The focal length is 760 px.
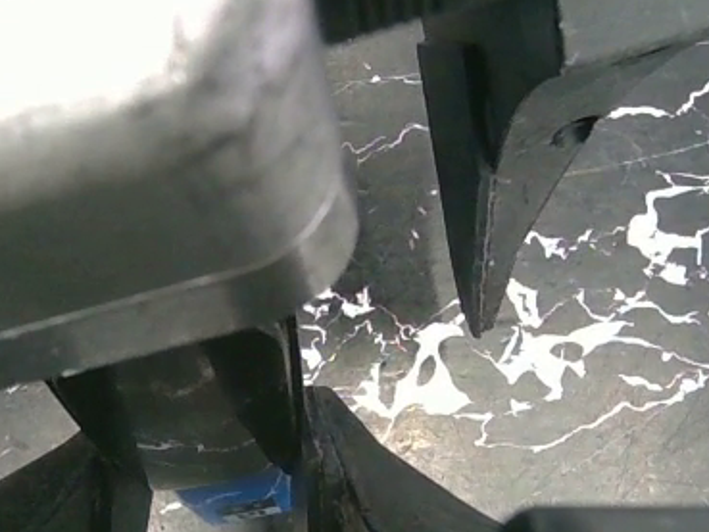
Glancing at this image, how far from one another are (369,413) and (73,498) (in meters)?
0.15

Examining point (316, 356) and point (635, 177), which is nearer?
point (316, 356)

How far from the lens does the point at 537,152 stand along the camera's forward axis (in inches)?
5.13

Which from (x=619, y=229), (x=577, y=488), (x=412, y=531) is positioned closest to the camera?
(x=412, y=531)

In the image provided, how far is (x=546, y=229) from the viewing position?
0.801 ft

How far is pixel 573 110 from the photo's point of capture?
11.5 centimetres

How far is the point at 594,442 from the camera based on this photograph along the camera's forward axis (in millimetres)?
228

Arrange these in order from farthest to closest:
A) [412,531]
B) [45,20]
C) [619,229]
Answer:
[619,229]
[412,531]
[45,20]

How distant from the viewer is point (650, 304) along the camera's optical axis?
0.24 meters

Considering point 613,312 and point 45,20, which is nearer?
point 45,20

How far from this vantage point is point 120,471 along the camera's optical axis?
0.329ft

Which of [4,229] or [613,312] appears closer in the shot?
[4,229]

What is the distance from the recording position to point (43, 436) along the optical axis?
0.22 meters

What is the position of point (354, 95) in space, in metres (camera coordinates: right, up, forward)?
(-0.001, 0.055, 0.253)

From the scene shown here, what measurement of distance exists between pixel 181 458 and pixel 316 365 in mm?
119

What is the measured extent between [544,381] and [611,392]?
0.065 ft

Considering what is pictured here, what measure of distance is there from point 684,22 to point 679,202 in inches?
6.88

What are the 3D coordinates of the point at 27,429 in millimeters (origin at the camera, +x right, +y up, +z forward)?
(-99, -50, 217)

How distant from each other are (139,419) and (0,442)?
0.15 metres

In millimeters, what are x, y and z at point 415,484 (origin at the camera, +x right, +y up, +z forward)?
(7, -27, 92)

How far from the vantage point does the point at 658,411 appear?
23.1 cm

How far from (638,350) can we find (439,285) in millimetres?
62

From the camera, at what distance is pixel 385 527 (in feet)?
0.25
